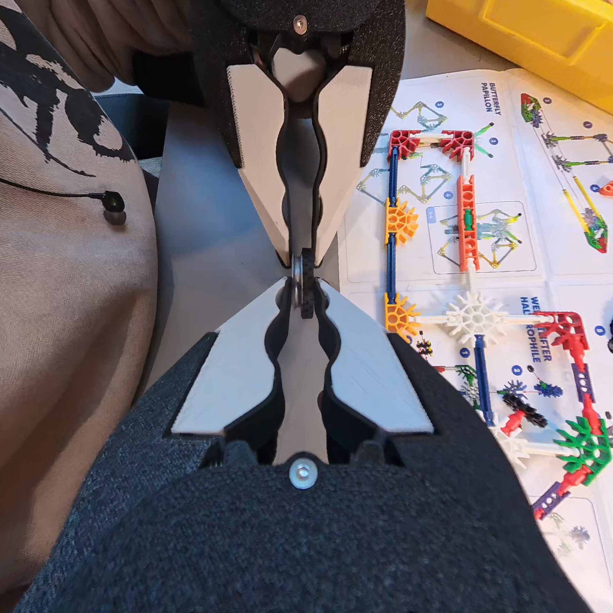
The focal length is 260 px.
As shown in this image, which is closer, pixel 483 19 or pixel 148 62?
pixel 483 19

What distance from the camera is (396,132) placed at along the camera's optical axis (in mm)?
208

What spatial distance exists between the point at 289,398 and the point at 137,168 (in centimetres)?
20.8

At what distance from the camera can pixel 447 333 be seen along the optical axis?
6.99 inches

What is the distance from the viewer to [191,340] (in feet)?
0.623

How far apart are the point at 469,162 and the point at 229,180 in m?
0.191

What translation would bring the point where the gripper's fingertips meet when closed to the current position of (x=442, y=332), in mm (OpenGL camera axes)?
(94, -32, -25)

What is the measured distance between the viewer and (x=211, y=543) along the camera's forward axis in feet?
0.139

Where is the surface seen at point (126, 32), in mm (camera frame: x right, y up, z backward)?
(-141, 214, -201)

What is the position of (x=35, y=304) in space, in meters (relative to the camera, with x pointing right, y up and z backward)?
(-0.133, 0.001, -0.126)

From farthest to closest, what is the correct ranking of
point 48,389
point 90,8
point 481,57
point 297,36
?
point 481,57 > point 90,8 > point 48,389 > point 297,36

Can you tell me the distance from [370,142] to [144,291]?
16.8cm

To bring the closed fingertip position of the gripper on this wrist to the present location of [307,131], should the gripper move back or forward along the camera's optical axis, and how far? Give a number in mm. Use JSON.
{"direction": "forward", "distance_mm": 69}

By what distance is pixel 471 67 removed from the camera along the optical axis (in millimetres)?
223

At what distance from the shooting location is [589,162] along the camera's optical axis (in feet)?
0.640

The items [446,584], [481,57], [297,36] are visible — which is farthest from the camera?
[481,57]

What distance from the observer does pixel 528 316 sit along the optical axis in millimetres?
165

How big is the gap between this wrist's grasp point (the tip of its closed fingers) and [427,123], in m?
0.182

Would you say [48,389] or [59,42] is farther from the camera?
[59,42]

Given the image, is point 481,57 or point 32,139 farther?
point 481,57

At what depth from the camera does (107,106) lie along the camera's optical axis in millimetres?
320

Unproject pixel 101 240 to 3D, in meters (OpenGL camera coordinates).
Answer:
(-0.128, 0.041, -0.160)

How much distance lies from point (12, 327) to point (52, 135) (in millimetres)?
112

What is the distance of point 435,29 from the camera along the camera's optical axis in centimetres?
23.4

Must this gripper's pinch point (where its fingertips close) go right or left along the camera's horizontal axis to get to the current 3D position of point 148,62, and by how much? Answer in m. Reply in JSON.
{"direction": "left", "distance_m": 0.139}

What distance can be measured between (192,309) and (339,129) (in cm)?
15.2
